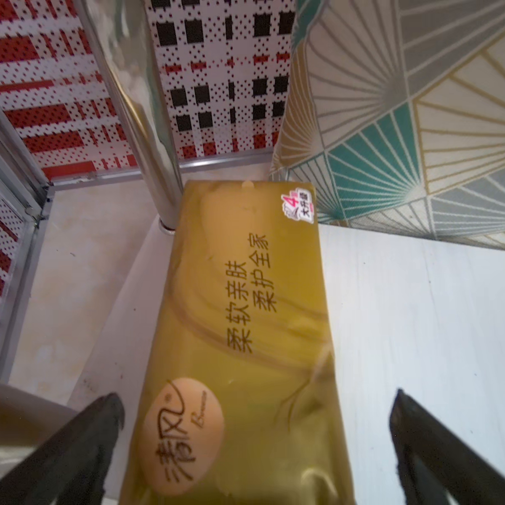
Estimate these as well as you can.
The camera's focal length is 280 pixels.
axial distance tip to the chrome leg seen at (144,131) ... 126 millimetres.
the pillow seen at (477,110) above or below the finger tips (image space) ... Above.
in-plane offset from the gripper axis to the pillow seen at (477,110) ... Right: 119 millimetres, then up: 82 millimetres.
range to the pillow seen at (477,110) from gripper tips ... 177 millimetres.
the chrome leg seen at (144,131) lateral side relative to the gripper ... Left.
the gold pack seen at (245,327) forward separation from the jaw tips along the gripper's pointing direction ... 29 millimetres.
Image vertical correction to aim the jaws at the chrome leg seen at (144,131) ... Up.
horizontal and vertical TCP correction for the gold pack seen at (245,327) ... Left: 2 millimetres, then up: 8 millimetres.
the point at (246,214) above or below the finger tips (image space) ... Above.
